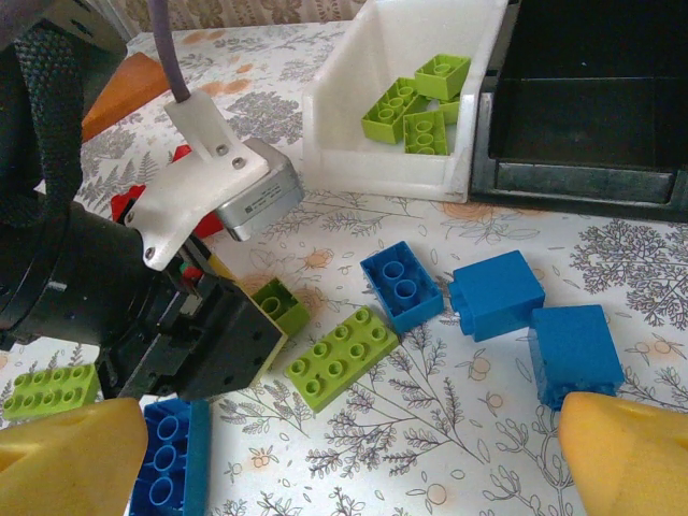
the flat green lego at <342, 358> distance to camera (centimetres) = 24
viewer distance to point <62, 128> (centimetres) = 12
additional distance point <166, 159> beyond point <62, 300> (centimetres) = 28
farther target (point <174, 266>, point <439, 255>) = point <439, 255>
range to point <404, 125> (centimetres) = 32
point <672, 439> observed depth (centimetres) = 7
